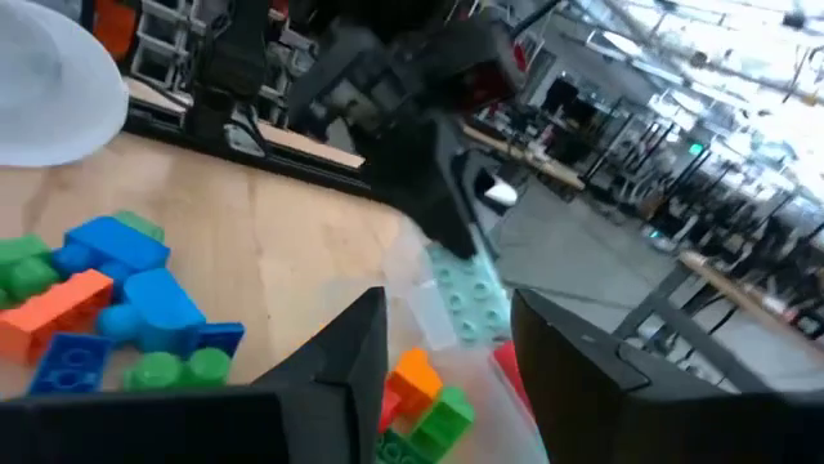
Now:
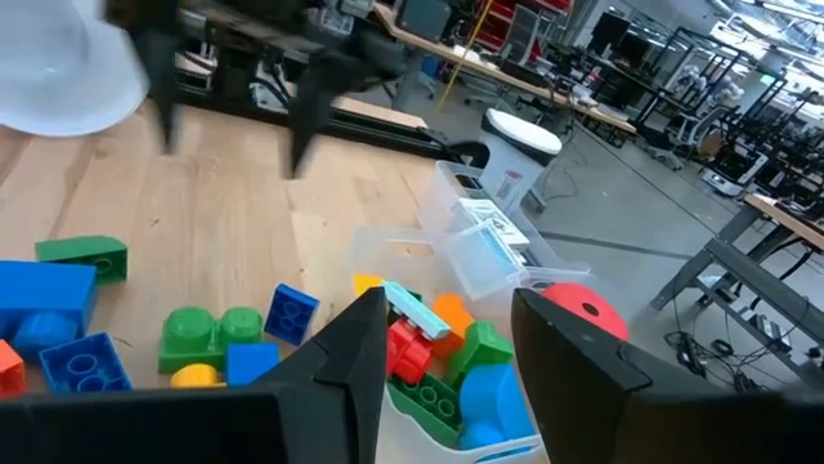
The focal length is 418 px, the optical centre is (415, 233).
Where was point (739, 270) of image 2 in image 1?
[675, 323]
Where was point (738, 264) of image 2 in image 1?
[674, 318]
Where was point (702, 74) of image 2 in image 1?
[641, 139]
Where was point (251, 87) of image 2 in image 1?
[225, 127]
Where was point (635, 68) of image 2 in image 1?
[583, 130]
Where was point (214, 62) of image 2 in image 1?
[190, 101]
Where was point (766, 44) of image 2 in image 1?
[693, 119]
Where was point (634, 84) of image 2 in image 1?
[582, 144]
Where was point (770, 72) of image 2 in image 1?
[697, 143]
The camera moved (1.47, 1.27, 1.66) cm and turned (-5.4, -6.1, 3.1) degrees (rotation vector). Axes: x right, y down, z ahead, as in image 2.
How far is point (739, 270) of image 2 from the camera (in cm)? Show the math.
Match in image 1: (675, 323)
Lens distortion: small
Without the rotation = (675, 323) rotated by (5.4, 6.1, -3.1) degrees = (741, 272)
Parallax in x = 741 - 739 = 2 px, too small to triangulate
Estimated depth ≈ 216.7 cm
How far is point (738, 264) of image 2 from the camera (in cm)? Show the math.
Match in image 1: (674, 318)
Lens distortion: small
Without the rotation = (674, 318) rotated by (5.4, 6.1, -3.1) degrees = (740, 266)
Parallax in x = 740 - 738 = 2 px, too small to triangulate
Estimated depth ≈ 217.7 cm
